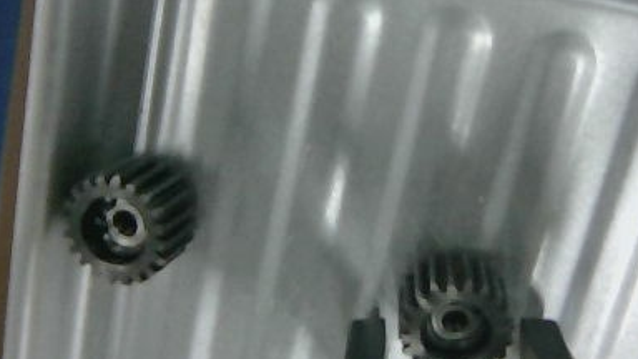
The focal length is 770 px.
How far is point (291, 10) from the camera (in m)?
0.138
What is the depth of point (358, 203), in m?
0.148
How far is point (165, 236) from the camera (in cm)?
13.7
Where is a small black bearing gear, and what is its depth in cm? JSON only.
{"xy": [456, 326], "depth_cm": 14.7}
